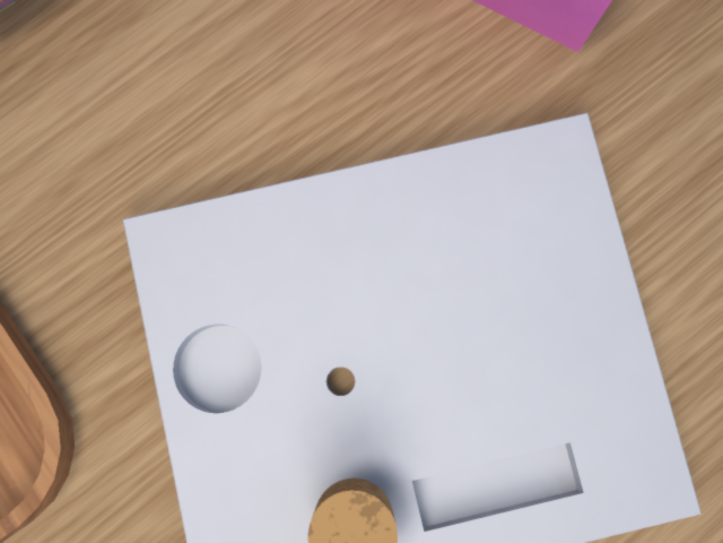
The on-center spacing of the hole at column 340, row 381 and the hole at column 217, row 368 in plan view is 4cm.
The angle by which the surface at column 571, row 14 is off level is 90°.
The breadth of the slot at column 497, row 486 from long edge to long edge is 2cm.
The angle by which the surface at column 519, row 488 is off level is 0°.
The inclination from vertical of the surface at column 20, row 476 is 90°.
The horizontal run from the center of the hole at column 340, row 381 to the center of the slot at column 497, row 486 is 6cm.
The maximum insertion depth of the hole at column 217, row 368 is 1cm.
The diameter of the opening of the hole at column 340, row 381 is 1cm.
